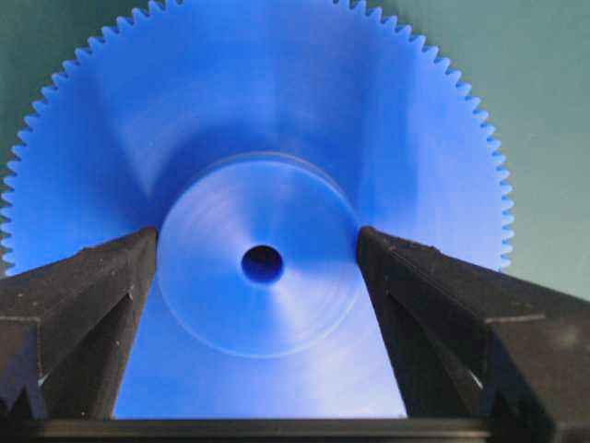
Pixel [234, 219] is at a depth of 170 millimeters.
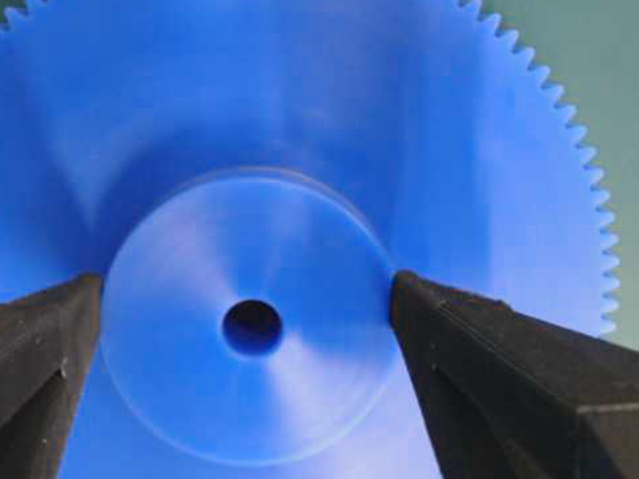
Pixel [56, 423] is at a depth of 138 millimeters.
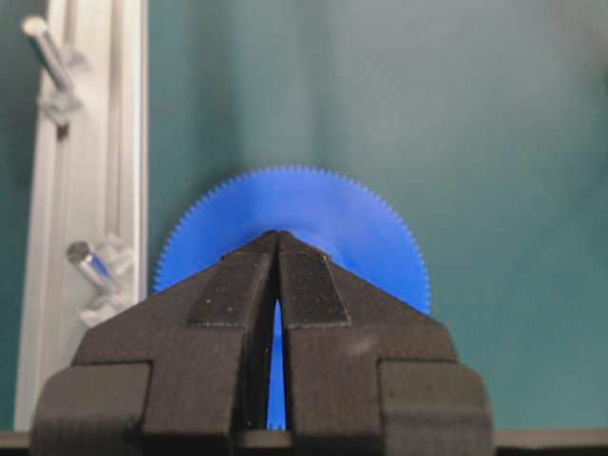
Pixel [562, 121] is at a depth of 416 millimeters.
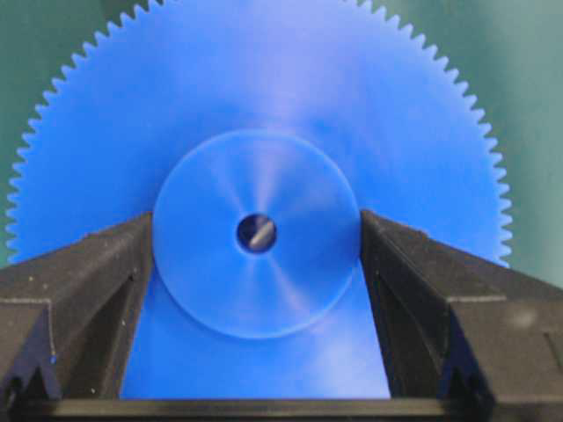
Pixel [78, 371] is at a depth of 126 millimeters.
